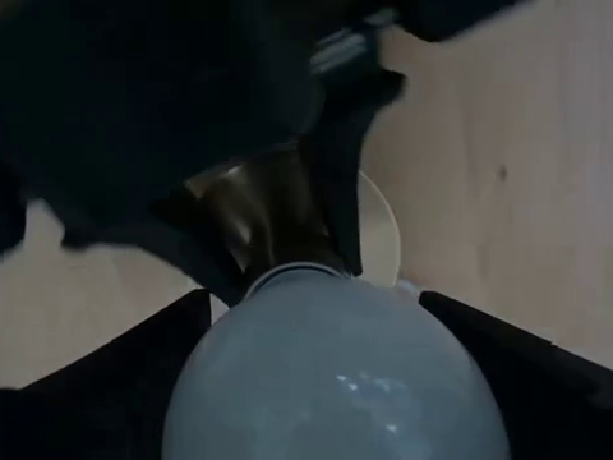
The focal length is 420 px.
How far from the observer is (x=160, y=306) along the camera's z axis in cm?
20.6

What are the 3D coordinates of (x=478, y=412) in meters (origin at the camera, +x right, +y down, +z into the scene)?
(0.028, 0.030, 0.070)

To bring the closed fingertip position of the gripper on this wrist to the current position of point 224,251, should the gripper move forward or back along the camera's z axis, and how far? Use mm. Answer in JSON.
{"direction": "forward", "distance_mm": 36}

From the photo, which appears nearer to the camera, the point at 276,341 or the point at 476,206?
the point at 276,341

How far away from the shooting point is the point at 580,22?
0.601 feet

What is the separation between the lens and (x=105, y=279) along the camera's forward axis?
0.656 feet

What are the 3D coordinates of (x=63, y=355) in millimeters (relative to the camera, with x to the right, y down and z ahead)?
(-130, 67, 210)

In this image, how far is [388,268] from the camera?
200 millimetres

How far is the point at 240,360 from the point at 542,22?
0.19m

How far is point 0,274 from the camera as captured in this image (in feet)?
0.64

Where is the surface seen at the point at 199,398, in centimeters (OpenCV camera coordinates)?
(-1.8, 2.8, 6.7)

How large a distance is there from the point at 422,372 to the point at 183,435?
4.1 cm

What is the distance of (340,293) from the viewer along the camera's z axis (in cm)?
7.7

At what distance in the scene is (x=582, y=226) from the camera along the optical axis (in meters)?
0.21

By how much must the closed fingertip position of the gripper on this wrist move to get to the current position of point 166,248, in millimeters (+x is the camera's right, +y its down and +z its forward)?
(-44, -13, 13)

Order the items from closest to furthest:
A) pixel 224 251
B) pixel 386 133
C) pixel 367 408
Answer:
pixel 367 408 < pixel 224 251 < pixel 386 133

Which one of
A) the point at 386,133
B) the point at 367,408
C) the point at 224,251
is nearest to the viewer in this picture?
the point at 367,408

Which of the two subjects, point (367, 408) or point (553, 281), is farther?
point (553, 281)

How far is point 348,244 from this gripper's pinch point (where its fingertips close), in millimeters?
44

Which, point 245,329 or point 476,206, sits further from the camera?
point 476,206

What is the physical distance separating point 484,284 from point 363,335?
0.16 meters

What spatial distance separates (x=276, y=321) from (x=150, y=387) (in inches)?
0.94

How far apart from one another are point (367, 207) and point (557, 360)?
0.13 meters

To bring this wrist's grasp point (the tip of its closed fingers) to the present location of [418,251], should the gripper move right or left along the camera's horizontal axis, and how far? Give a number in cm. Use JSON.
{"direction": "right", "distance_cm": 5.2}

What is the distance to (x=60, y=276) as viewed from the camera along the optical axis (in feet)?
0.65

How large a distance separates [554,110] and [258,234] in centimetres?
14.4

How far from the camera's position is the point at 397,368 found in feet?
0.22
